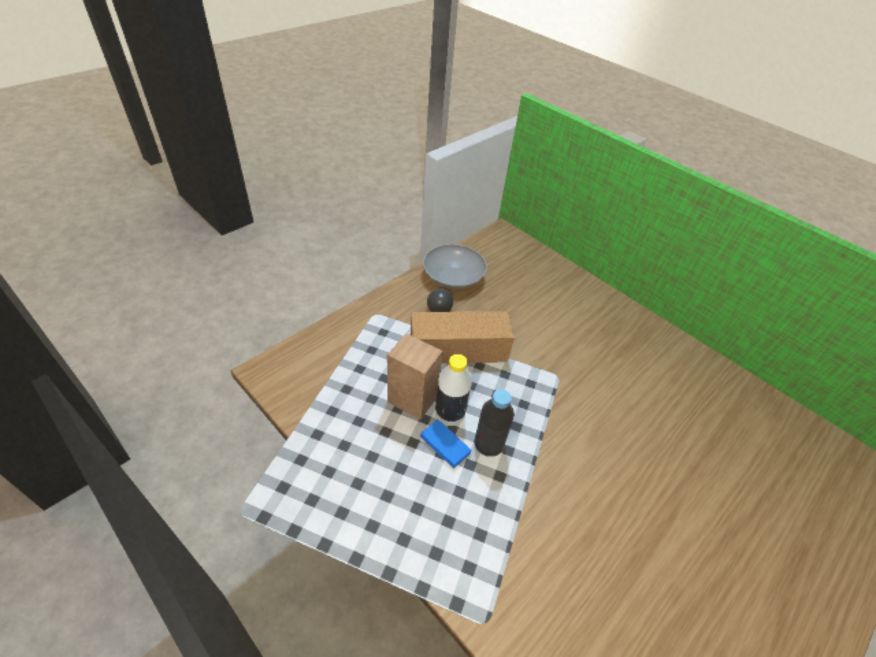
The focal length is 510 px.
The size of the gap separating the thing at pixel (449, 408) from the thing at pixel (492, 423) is 1.5 in.
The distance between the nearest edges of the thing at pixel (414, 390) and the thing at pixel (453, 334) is 1.8 in.
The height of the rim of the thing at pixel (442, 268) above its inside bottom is 1.6 in.
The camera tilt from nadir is 43 degrees.
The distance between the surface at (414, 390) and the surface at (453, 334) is 6.4 in.
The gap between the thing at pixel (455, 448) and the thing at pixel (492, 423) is 0.6 in.
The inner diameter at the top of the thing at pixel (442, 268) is 5.9 in.
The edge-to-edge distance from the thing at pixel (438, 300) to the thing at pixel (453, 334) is 1.9 in.
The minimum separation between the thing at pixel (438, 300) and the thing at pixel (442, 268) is 0.8 in.
